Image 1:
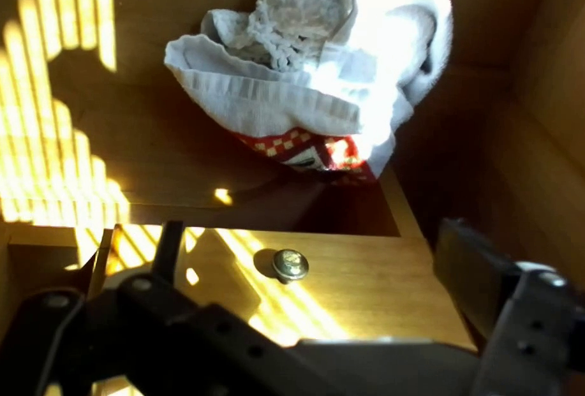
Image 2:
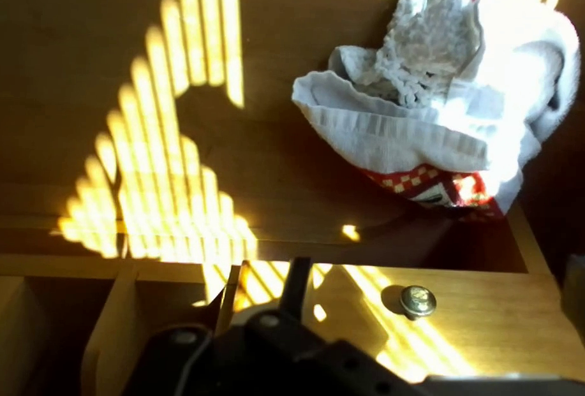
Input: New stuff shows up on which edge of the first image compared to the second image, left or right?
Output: right
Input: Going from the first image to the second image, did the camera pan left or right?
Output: left
